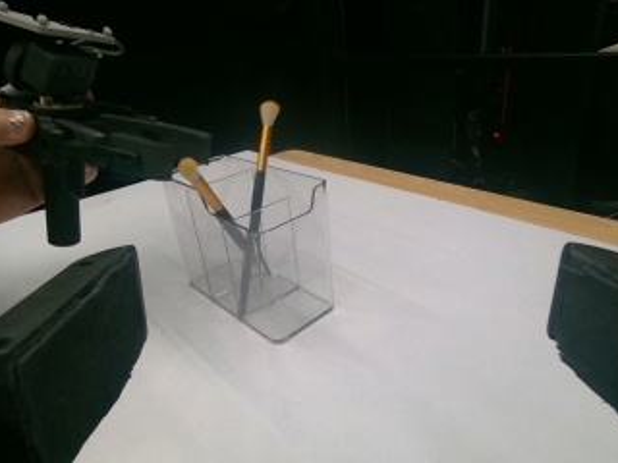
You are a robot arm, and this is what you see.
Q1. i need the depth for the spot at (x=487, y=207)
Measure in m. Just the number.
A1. 0.497

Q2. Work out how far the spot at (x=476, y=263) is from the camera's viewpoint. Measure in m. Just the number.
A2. 0.361

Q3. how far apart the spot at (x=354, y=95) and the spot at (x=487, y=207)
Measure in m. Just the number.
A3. 1.216

